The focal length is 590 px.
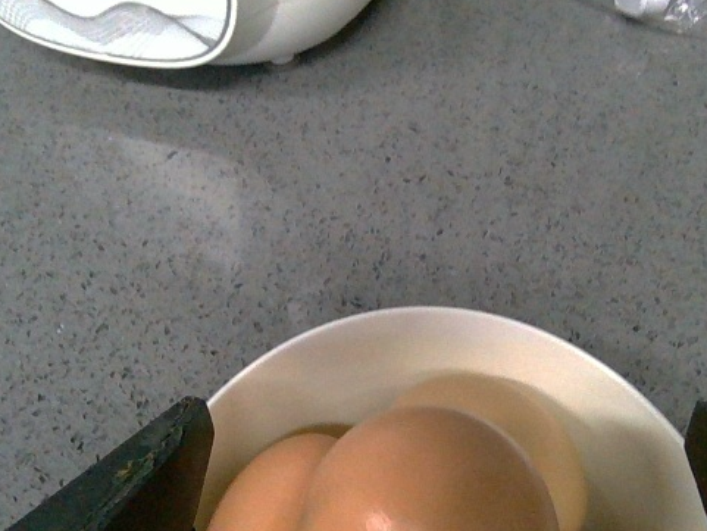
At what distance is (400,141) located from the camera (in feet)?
0.852

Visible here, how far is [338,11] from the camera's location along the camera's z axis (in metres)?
0.275

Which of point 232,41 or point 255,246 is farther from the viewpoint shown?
point 232,41

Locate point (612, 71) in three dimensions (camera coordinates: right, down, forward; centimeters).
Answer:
(12.8, -9.6, 28.3)

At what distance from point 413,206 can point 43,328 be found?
142 millimetres

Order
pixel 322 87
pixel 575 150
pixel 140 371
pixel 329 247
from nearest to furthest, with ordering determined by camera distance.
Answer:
1. pixel 140 371
2. pixel 329 247
3. pixel 575 150
4. pixel 322 87

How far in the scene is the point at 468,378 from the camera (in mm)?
135

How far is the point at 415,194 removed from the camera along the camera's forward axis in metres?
0.238

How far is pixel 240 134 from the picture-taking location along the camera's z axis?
271mm

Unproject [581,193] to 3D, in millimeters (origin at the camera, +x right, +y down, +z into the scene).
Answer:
(92, -29, 232)

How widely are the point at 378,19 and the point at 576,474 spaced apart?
0.274m

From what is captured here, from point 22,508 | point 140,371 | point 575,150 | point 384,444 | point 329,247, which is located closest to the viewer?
point 384,444

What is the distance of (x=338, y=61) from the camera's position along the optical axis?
0.995ft

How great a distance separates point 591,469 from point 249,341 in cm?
11.5

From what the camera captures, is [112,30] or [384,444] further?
[112,30]

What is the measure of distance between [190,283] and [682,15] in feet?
0.900

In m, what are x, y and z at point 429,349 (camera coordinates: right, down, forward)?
(0.019, 0.021, 0.143)

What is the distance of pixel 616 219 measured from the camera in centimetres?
22.1

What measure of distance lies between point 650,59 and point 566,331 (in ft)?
0.581

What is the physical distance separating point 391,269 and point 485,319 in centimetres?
7.9

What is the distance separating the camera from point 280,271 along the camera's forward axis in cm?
21.8

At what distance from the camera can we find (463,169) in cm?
24.5

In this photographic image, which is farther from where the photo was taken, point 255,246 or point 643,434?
point 255,246
